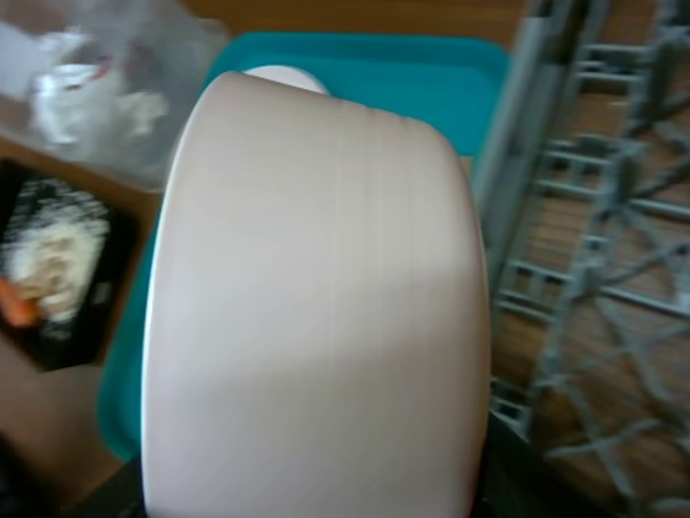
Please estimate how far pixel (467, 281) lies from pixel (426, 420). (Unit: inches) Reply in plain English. Measured point to point, pixel (467, 281) and pixel (426, 420) are 0.9 inches apart.
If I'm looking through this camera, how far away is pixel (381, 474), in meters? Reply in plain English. Along the camera's viewing axis, pixel (381, 474) is 0.072 meters out.
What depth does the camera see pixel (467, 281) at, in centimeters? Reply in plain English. Looking through the camera, pixel (467, 281) is about 7.9 centimeters away.
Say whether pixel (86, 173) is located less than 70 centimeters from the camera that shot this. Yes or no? Yes.
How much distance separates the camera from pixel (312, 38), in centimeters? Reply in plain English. Measured from the camera, pixel (312, 38) is 40.0 centimeters away.
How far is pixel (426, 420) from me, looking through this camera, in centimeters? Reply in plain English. The distance between the lens and pixel (426, 420) is 7.4 centimeters.
